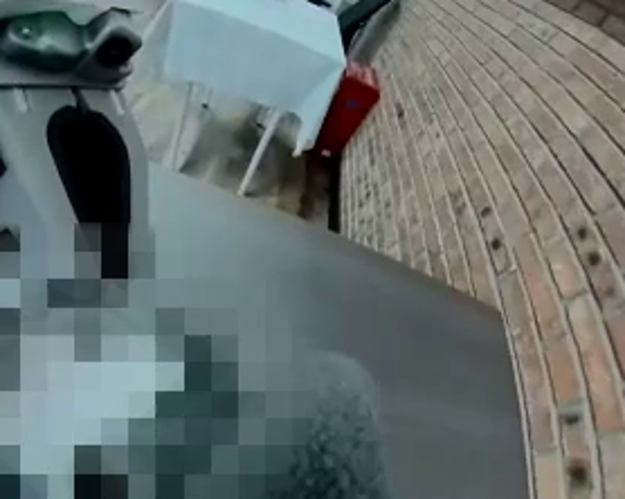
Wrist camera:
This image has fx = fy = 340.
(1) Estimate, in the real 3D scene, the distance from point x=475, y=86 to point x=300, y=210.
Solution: 0.98 meters.
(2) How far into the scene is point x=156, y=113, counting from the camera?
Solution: 1.81 meters.
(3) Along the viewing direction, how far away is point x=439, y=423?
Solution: 0.43 meters.
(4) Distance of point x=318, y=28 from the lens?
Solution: 1.38 meters.
